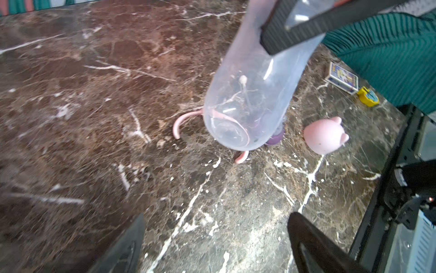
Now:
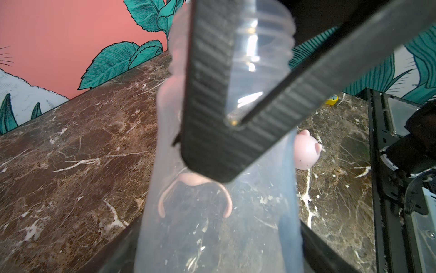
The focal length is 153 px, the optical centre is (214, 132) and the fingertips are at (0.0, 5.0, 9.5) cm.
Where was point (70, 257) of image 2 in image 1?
[95, 145]
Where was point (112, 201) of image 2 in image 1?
[137, 113]
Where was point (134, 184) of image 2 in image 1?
[159, 106]
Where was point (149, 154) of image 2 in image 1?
[177, 84]
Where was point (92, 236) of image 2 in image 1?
[115, 136]
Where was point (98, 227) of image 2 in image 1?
[122, 130]
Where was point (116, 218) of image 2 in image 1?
[139, 129]
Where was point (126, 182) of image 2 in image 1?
[152, 101]
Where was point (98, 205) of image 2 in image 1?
[124, 112]
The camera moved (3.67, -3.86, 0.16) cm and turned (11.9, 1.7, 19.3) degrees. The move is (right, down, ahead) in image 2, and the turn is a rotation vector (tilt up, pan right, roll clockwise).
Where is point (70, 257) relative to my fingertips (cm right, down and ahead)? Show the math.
Match in image 1: (95, 145)
Lens distortion: small, but non-square pixels can throw off triangulation
Estimated depth ≈ 21.5 cm
Right of the camera ≈ -20.3 cm
Down from the camera ≈ 16.5 cm
From the fingertips = (right, down, depth) − fingertips = (-20.3, 16.5, 21.5) − (0.0, 5.0, 9.5) = (-20.3, 11.5, 12.0) cm
Is that point where the fingertips would close? no
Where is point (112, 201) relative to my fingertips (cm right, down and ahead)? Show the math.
Match in image 1: (137, 113)
Lens distortion: small, but non-square pixels can throw off triangulation
Estimated depth ≈ 26.3 cm
Right of the camera ≈ -17.4 cm
Down from the camera ≈ 11.1 cm
From the fingertips = (right, down, depth) − fingertips = (-17.4, 11.1, 26.3) − (0.0, 5.0, 9.5) = (-17.4, 6.1, 16.8) cm
Is that point where the fingertips would close? no
